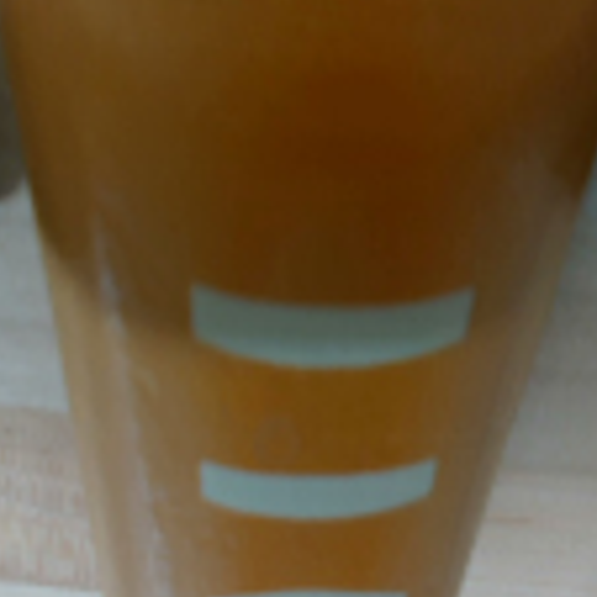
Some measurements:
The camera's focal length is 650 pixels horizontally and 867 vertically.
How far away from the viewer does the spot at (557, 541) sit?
around 13.0 centimeters

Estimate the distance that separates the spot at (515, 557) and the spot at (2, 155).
around 10.8 centimeters

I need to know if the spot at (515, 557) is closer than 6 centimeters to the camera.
no

